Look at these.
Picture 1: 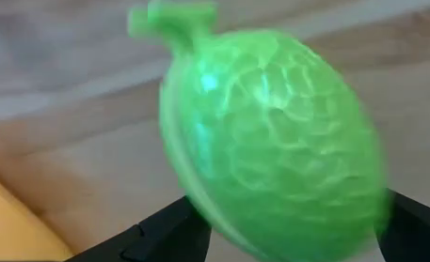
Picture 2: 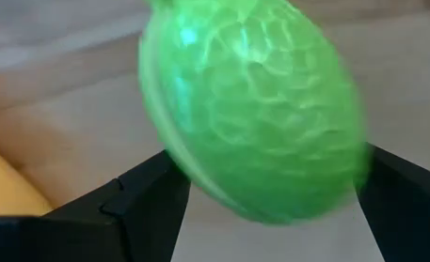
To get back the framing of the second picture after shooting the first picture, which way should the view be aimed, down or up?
Down.

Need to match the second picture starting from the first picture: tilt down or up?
Down.

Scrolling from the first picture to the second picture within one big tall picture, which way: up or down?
Down.

